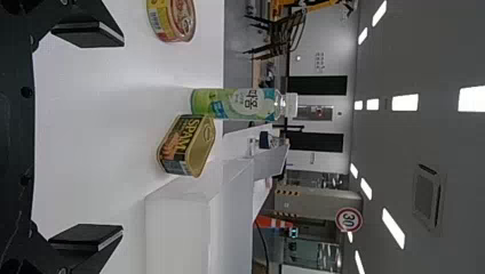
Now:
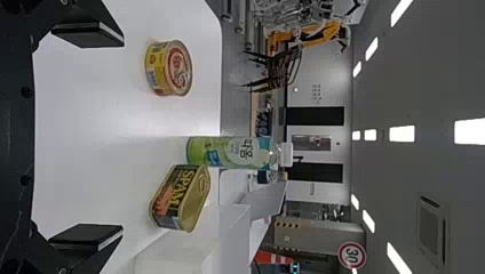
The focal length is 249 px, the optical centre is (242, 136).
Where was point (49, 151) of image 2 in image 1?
[58, 81]
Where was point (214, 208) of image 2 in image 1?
[218, 162]
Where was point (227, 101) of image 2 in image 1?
[228, 68]
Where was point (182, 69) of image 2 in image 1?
[185, 12]
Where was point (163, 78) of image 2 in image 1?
[166, 19]
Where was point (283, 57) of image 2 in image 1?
[286, 22]
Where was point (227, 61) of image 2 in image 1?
[227, 25]
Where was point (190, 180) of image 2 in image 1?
[196, 128]
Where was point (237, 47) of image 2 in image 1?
[238, 11]
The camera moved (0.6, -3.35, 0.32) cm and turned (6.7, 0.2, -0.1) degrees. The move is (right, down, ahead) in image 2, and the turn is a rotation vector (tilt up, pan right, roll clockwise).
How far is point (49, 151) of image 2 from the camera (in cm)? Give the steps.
Match in image 1: (58, 81)
Lens distortion: small
With the camera's turn undone = (58, 81) rotated by (-6.7, -0.2, 0.1) degrees = (60, 110)
Disparity in y = 110 - 151 = -41 px
Pixels from centre = 110 - 136 = -26 px
Depth = (focal length * move down - pixels from centre * move ahead) / disparity = (249 * (-3.35) - (-26) * 0.32) / (-41) = (-834.15 - (-8.32)) / (-41) = -825.83 / (-41) = 20.1 cm
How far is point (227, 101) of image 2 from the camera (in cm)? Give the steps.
Match in image 1: (228, 68)
Lens distortion: small
With the camera's turn undone = (228, 68) rotated by (-6.7, -0.2, 0.1) degrees = (228, 98)
Disparity in y = 98 - 101 = -3 px, too small to triangulate
Depth by eye ~ 324.8 cm
